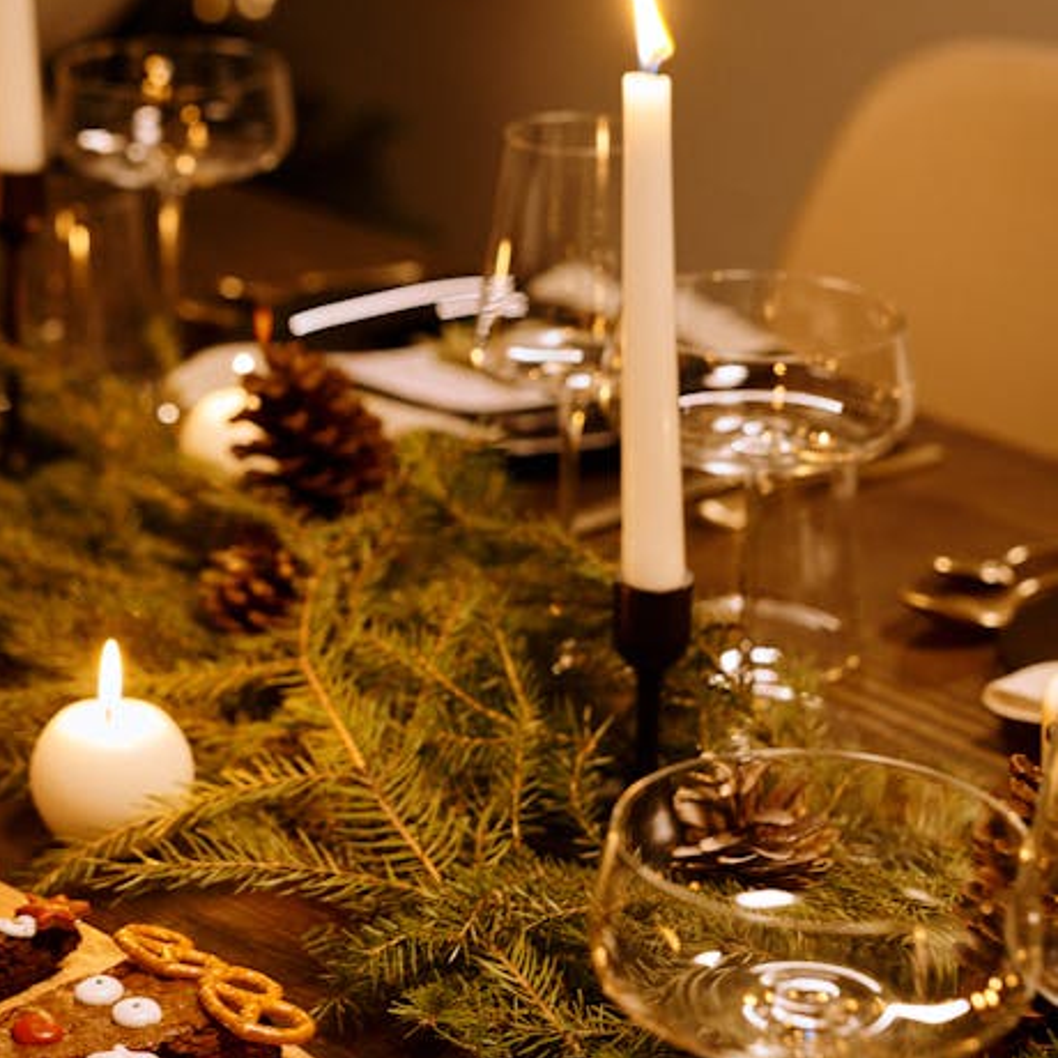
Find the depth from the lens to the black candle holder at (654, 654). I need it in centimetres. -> 129.9 cm
